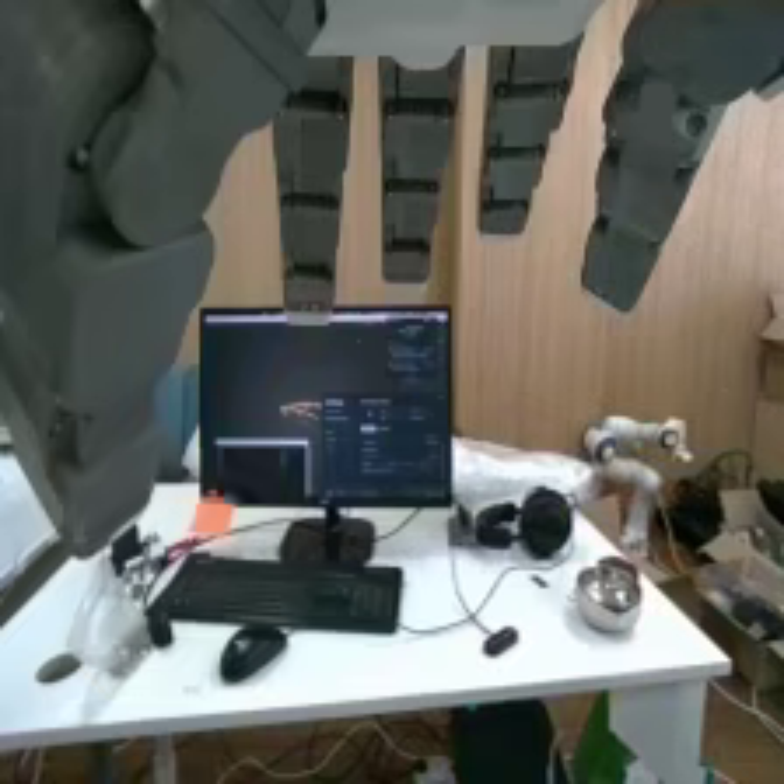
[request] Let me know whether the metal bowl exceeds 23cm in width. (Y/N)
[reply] N.
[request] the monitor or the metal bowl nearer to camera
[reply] metal bowl
